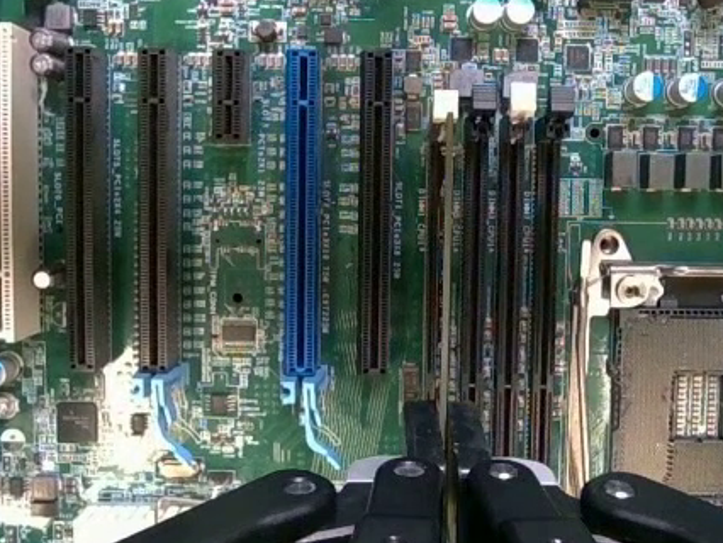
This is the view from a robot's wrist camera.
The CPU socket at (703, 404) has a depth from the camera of 193 millimeters.
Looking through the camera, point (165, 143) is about 182 millimeters away.
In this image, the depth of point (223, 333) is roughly 195 millimeters.
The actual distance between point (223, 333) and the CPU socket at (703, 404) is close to 141 millimeters.
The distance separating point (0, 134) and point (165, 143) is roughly 42 millimeters.
